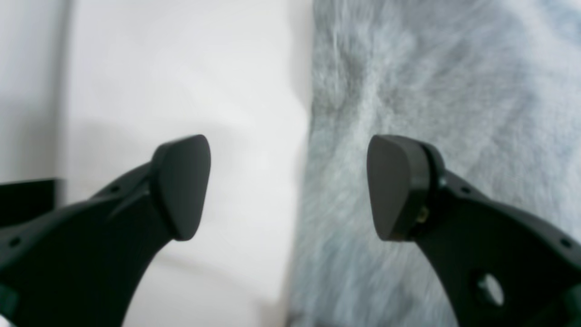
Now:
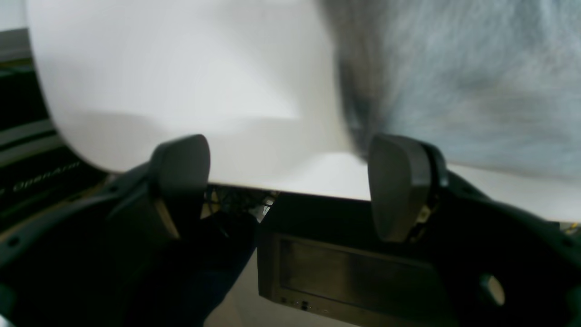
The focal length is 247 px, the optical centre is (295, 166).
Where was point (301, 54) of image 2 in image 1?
[245, 295]
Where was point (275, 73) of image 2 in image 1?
[229, 303]
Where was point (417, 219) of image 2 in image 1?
on the gripper
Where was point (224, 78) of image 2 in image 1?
[195, 299]
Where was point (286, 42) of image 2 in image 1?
[236, 287]
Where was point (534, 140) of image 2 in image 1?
out of view
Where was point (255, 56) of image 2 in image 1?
[217, 290]
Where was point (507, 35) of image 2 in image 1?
[358, 308]
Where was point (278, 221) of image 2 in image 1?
out of view
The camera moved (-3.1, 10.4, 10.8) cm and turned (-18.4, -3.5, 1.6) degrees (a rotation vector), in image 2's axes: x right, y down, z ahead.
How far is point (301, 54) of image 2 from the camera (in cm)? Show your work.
In image 1: (245, 295)
Lens distortion: small
Without the rotation = (245, 295) rotated by (18.4, 3.5, -1.6) degrees = (267, 206)
Shift in y = 206 − 54 = 152 px
Pixels from centre = 206 − 166 = 40 px
Depth = (focal length × move down − pixels from centre × move ahead) ÷ shift = (247 × 10.4 − 40 × 10.8) ÷ 152 = (2568.8 − 432) ÷ 152 = 2136.8 ÷ 152 = 14.1 cm
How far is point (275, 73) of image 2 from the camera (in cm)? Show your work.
In image 1: (229, 303)
Lens distortion: small
Without the rotation = (229, 303) rotated by (18.4, 3.5, -1.6) degrees = (254, 213)
Shift in y = 213 − 73 = 140 px
Pixels from centre = 213 − 166 = 47 px
Depth = (focal length × move down − pixels from centre × move ahead) ÷ shift = (247 × 10.4 − 47 × 10.8) ÷ 140 = (2568.8 − 507.6) ÷ 140 = 2061.2 ÷ 140 = 14.7 cm
